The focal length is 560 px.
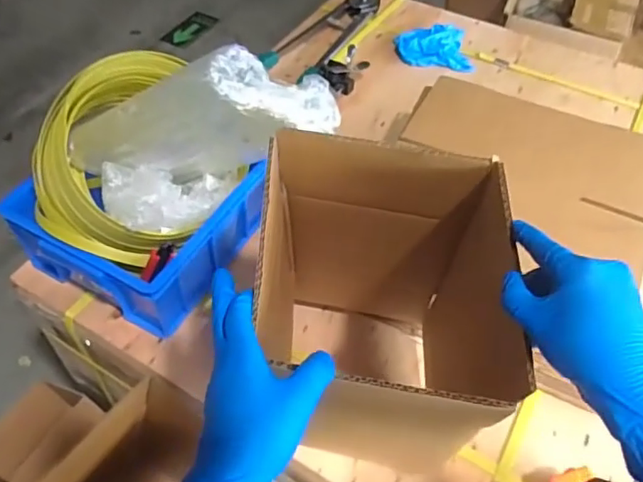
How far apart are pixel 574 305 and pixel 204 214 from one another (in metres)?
0.499

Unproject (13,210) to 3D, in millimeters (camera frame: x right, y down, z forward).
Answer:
(-391, -39, 700)

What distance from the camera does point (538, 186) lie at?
0.757 metres

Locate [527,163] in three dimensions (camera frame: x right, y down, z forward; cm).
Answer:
(27.8, -10.4, 77.1)

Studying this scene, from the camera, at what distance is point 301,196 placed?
1.818ft

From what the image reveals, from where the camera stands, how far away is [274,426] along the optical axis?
0.322 m

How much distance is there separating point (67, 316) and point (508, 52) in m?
1.008

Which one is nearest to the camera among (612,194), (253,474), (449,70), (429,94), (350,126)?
(253,474)

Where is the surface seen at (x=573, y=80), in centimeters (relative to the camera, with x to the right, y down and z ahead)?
(50.5, -32.1, 115.1)

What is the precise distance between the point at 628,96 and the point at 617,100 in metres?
0.029

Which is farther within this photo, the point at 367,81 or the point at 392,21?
the point at 392,21

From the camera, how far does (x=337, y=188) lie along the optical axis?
0.537m

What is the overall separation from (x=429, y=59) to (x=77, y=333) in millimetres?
849

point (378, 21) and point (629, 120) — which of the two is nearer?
point (629, 120)

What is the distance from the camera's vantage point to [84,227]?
73.0 centimetres

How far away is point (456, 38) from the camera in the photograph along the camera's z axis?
1.191m

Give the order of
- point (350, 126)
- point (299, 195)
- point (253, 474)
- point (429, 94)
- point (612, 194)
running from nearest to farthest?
1. point (253, 474)
2. point (299, 195)
3. point (612, 194)
4. point (429, 94)
5. point (350, 126)

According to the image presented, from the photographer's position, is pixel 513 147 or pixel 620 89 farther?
pixel 620 89

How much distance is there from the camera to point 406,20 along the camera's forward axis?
1265 mm

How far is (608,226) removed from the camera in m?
0.721

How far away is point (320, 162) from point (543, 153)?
409 millimetres

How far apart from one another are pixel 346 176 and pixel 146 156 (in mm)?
307

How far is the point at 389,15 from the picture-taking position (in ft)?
4.173
